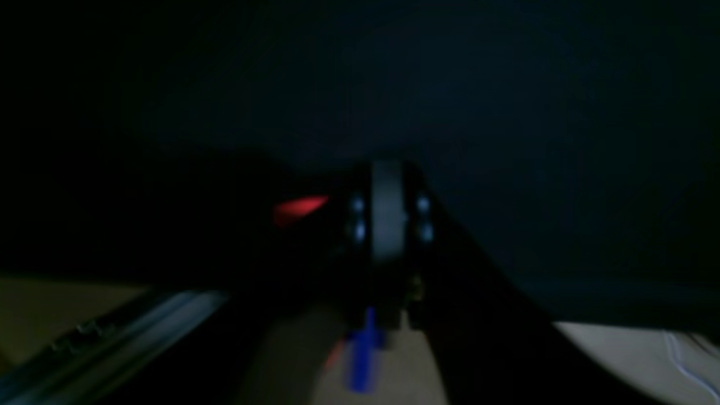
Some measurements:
From where this photo was taken, how far away is the spot at pixel x=575, y=90? Looking through the camera, the spot at pixel x=575, y=90 is about 5.9 inches away.
the depth at the spot at pixel x=588, y=236? The spot at pixel x=588, y=236 lies at roughly 6.5 inches from the camera.
distance camera the spot at pixel x=330, y=66 The camera is separated from the spot at pixel x=330, y=66 by 7.7 inches.
The spot at pixel x=575, y=90 and the spot at pixel x=530, y=280: distance? The direct distance between the spot at pixel x=575, y=90 and the spot at pixel x=530, y=280 works out to 3.4 inches.
Tell me the distance between the camera and the spot at pixel x=557, y=143. The estimated depth of the spot at pixel x=557, y=143 from the camera is 6.3 inches.
What's the distance to the spot at pixel x=502, y=103 from the camera position? The distance from the camera to the spot at pixel x=502, y=103 comes out to 6.5 inches.
Identify the one closer to the camera: the spot at pixel x=602, y=90 or the spot at pixel x=530, y=280. The nearer to the camera, of the spot at pixel x=602, y=90 and the spot at pixel x=530, y=280, is the spot at pixel x=602, y=90.
Report the point-to-point distance between the spot at pixel x=502, y=103 and the spot at pixel x=588, y=236. Between the spot at pixel x=502, y=103 and the spot at pixel x=588, y=236, the distance is 2.7 inches.
